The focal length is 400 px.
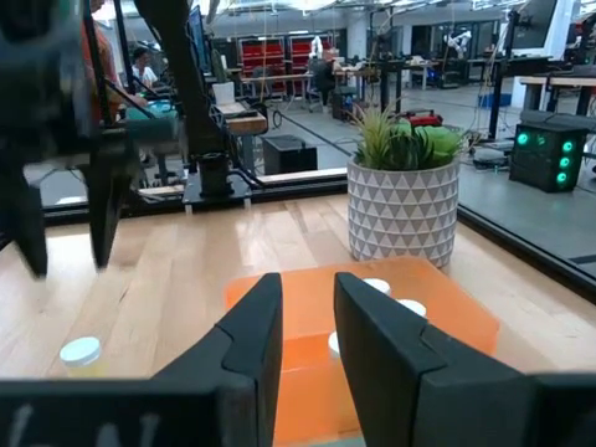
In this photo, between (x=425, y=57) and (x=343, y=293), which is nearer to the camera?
(x=343, y=293)

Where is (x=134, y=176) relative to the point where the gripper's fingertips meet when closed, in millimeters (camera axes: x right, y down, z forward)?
(-123, -52, 177)

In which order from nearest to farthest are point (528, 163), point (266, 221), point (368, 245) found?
point (368, 245)
point (266, 221)
point (528, 163)

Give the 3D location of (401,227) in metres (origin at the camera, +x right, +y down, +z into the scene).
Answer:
(0.117, 0.005, 0.467)

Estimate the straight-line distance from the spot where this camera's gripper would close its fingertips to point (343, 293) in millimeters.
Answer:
12

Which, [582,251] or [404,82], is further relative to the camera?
[404,82]

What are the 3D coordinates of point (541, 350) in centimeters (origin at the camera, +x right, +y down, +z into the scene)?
(20.9, 10.9, 35.5)

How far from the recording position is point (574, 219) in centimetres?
275.0

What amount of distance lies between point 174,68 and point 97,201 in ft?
1.196

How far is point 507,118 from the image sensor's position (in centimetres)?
432.7

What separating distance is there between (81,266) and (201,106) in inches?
11.59

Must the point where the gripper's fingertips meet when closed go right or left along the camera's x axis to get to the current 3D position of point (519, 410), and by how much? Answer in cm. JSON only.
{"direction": "right", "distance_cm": 1.8}

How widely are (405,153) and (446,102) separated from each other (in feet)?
14.506

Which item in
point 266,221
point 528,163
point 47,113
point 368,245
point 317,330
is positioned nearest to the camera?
point 47,113

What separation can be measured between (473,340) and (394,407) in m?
0.237

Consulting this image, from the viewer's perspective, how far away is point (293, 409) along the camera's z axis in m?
0.262

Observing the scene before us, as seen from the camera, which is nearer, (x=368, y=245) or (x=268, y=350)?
(x=268, y=350)

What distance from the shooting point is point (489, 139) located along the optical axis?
4.031 m

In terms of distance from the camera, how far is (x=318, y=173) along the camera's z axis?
0.860m

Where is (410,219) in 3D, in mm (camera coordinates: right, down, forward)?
(125, -5, 461)

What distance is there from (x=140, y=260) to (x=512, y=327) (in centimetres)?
45.8

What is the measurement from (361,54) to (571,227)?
8.705 feet

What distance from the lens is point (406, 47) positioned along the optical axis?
13.898 feet

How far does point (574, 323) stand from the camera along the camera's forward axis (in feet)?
1.270

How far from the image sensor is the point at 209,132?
64.8 centimetres

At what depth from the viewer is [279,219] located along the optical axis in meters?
0.678

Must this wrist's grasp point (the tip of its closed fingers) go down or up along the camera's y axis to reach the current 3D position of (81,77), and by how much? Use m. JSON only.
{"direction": "up", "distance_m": 0.119}
